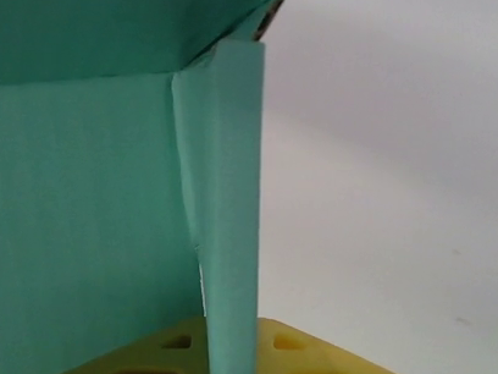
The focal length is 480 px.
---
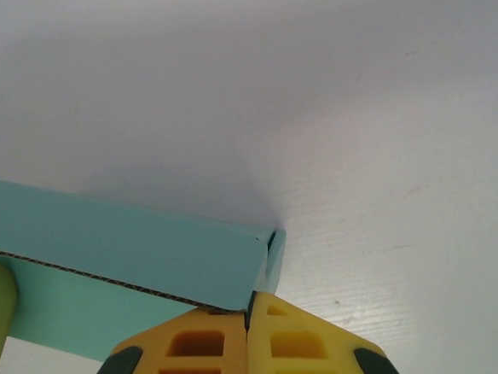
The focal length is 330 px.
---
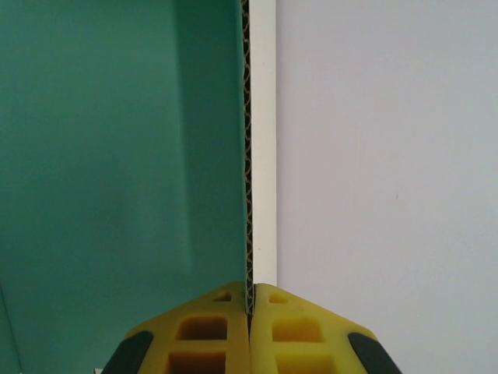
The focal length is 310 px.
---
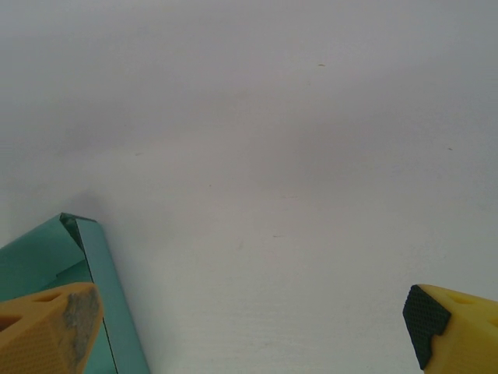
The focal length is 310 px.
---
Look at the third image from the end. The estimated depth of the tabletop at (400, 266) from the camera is 20 cm.
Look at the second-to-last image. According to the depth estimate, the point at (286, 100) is 45 cm from the camera.
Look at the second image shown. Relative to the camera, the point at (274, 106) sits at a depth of 21 cm.
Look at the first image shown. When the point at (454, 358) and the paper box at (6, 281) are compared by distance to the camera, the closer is the paper box at (6, 281).
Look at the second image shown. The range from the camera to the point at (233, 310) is 8 cm.
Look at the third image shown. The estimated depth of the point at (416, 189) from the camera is 41 cm.
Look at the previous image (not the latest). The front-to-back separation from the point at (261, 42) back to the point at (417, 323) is 8 cm.
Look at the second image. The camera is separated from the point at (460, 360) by 20 cm.
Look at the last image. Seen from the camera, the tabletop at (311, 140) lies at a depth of 26 cm.
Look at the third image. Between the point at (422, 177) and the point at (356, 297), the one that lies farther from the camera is the point at (356, 297).
